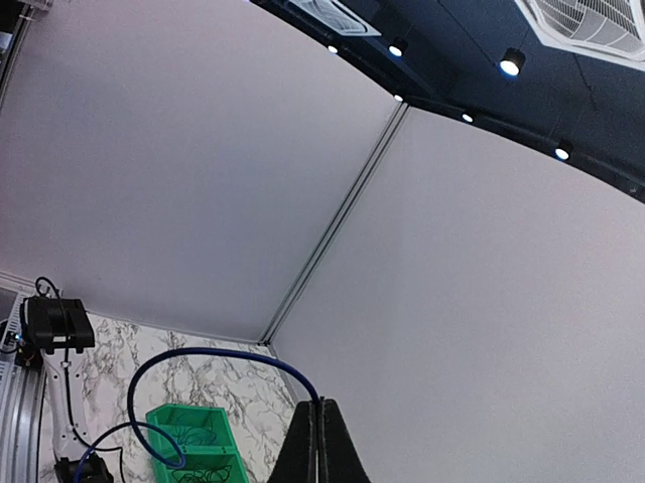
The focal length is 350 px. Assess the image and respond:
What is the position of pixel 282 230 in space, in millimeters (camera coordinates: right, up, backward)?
(-97, 24, -1071)

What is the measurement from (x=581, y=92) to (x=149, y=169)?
162.28 inches

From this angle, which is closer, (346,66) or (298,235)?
(346,66)

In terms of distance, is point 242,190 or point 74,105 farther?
point 242,190

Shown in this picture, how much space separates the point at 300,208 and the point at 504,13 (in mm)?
3274

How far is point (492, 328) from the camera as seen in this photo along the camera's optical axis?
0.631m

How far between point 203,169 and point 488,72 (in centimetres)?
404.8

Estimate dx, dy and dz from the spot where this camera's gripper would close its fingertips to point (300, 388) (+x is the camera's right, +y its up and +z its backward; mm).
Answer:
(-43, -418, -926)

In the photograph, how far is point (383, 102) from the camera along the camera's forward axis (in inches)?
39.62

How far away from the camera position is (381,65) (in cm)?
387.8

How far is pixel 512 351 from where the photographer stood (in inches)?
22.80

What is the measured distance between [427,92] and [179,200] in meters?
4.205

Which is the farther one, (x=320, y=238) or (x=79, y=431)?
(x=320, y=238)

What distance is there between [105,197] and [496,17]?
3728 mm

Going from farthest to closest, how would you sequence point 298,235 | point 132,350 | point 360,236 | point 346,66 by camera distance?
point 298,235
point 360,236
point 346,66
point 132,350

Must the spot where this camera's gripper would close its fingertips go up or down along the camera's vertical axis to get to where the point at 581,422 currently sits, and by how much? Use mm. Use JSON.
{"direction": "down", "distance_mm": 269}

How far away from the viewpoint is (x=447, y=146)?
0.858m

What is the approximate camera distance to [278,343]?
3.914ft

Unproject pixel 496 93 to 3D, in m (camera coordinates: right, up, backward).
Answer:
(2.296, 1.836, -3.710)

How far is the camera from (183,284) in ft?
3.311

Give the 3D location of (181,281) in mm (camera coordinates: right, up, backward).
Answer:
(-402, -130, -1001)

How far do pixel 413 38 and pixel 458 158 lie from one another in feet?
11.882

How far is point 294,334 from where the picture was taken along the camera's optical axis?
3.738ft

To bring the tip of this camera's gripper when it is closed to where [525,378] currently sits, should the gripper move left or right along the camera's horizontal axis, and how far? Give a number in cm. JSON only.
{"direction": "right", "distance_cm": 40.0}

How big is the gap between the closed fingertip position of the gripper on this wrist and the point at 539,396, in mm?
632

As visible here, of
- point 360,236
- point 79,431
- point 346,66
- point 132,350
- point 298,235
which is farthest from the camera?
point 298,235

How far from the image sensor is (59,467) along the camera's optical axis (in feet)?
1.103
